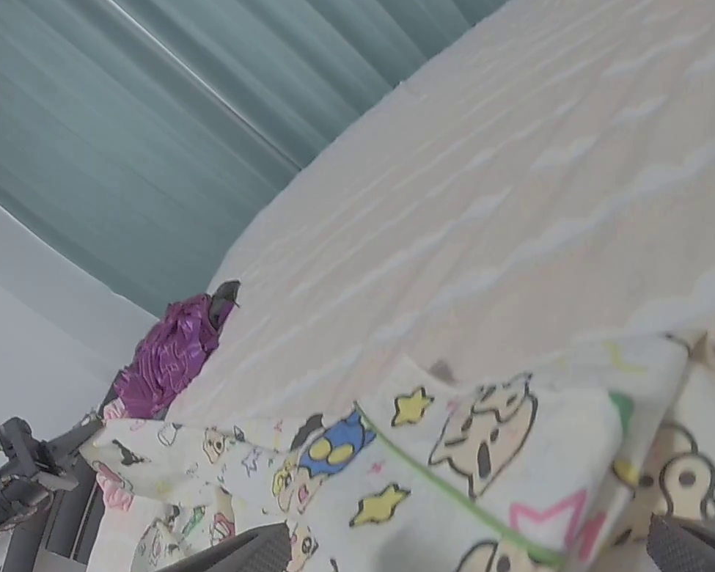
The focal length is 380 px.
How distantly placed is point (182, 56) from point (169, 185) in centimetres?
64.4

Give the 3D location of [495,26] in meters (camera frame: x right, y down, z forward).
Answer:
(0.271, -0.593, 0.737)

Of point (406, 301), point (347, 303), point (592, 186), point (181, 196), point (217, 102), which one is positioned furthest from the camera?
point (181, 196)

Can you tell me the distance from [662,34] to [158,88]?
6.240 feet

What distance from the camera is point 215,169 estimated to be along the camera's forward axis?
1.83 meters

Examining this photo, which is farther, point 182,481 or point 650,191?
point 182,481

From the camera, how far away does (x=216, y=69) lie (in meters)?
1.52

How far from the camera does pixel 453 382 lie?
0.588 feet

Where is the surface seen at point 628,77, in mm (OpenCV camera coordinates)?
(188, -165, 220)

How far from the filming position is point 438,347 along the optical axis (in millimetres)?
203

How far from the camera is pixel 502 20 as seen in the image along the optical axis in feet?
2.41

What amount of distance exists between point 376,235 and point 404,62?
1297 millimetres

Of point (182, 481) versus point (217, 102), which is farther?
point (217, 102)

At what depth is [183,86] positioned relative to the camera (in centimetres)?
157.8

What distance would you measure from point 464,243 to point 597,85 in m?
0.17

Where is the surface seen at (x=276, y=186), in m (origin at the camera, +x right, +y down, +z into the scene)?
(-0.391, -0.470, 1.848)

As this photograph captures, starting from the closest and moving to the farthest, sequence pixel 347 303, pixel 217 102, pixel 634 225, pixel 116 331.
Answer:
1. pixel 634 225
2. pixel 347 303
3. pixel 217 102
4. pixel 116 331

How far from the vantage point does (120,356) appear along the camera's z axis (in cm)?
242.9

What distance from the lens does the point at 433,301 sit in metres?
0.23

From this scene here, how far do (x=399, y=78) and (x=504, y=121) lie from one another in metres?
1.28

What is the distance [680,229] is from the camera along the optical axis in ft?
0.40

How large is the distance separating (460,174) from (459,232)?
0.297 feet

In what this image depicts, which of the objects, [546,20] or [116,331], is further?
[116,331]
